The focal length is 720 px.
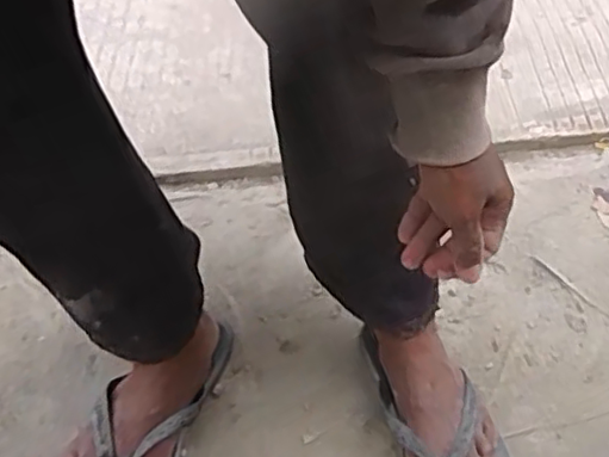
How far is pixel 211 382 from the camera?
0.801 meters

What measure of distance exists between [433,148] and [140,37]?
2.812ft

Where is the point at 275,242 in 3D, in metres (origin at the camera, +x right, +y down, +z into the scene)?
(-0.030, 0.017, 0.923)

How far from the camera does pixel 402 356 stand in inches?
28.32

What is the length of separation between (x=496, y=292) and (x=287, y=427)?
0.925ft

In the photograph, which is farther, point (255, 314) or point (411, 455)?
point (255, 314)

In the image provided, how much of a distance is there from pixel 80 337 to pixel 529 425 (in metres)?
0.502

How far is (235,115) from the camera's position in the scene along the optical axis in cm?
107.2

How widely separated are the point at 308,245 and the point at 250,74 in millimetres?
481

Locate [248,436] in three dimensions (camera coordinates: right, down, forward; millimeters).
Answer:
(-51, 209, 765)

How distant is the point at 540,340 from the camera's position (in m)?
0.791

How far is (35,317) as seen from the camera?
0.873 metres

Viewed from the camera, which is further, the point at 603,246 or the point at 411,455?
the point at 603,246

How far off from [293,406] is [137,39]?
2.229ft

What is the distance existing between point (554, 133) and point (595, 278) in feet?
0.857

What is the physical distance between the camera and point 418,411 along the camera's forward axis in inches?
27.23

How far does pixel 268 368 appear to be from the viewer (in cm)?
80.8

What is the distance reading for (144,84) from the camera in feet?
3.712

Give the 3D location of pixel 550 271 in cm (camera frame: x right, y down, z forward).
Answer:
(30.0, 5.3, 84.7)

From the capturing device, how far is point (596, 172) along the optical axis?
94.8 centimetres
